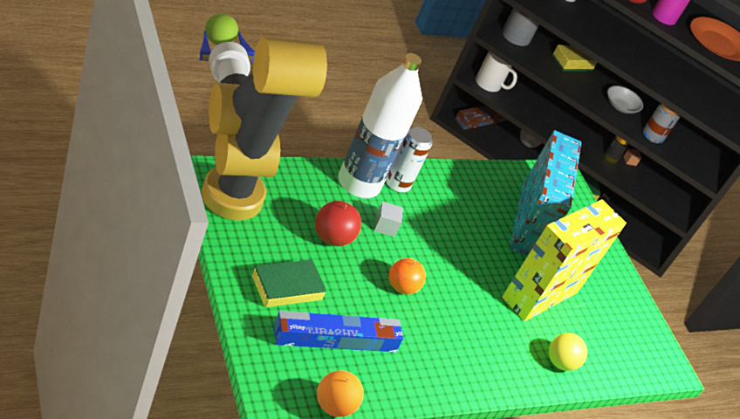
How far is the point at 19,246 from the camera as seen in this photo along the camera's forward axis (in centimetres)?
252.0

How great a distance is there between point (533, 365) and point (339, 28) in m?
1.862

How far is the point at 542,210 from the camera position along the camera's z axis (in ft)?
6.679

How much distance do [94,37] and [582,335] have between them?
3.335ft

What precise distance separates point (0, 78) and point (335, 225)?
1.382 m

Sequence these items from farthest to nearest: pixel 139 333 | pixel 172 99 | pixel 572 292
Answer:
pixel 572 292
pixel 139 333
pixel 172 99

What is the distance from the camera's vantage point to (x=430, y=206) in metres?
2.131

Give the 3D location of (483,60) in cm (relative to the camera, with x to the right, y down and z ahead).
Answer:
(35.0, -45.7, 333.6)

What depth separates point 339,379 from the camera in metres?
1.685

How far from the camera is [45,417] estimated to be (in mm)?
2190

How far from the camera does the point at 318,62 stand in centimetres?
166.9

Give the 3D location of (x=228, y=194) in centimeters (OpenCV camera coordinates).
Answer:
(-25.1, -2.7, 192.4)

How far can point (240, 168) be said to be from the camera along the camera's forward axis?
185.7 centimetres

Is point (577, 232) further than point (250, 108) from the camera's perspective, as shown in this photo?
Yes

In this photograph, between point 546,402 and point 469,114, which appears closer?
point 546,402

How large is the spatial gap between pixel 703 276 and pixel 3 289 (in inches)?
78.36

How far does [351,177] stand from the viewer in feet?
6.766
